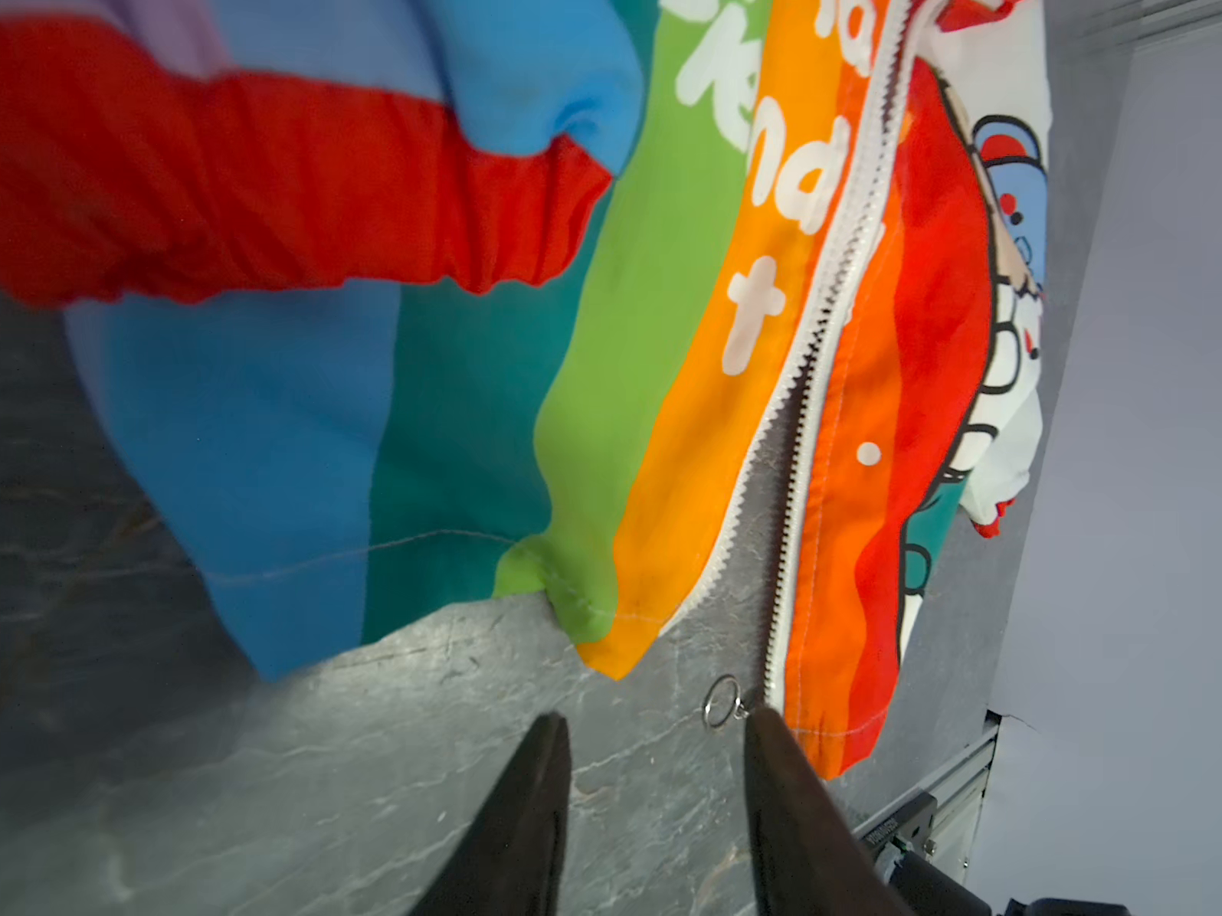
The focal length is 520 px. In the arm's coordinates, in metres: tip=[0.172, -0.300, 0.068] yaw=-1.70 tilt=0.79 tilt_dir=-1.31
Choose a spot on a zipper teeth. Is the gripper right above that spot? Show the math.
Zipper teeth: pixel (886, 103)
Going straight down, the gripper lands at: (496, 628)
Offset right in the image ~ 0.123 m
Offset up in the image ~ 0.137 m
Image right, in the arm's axes = (cos(yaw), sin(yaw)) = (cos(-1.70), sin(-1.70)) = (-0.129, -0.992)
Image up, in the arm's axes = (-sin(yaw), cos(yaw)) = (0.992, -0.129)
Move = offset right * image right + offset up * image up = 0.123 * (-0.129, -0.992) + 0.137 * (0.992, -0.129) = (0.120, -0.140) m
Goal = tip + move = (0.172, -0.300) + (0.120, -0.140) = (0.292, -0.440) m
Length of the move = sqrt(0.120**2 + (-0.140)**2) = 0.184 m
Lined up (within 0.02 m)? 0.184 >= 0.02, so no
